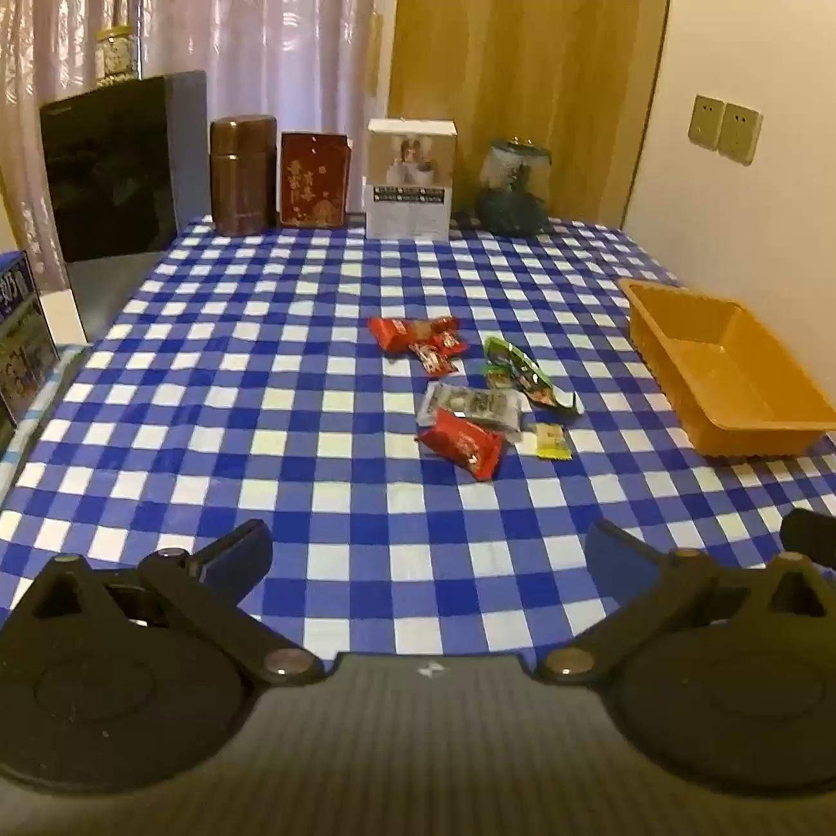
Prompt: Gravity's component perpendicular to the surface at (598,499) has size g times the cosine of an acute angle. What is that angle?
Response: around 0°

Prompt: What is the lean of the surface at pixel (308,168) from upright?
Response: around 1°

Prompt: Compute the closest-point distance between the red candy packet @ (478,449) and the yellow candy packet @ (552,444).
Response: around 0.032 m

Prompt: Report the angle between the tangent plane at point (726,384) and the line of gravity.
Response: around 89°

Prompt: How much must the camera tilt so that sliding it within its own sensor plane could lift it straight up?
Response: around 42°

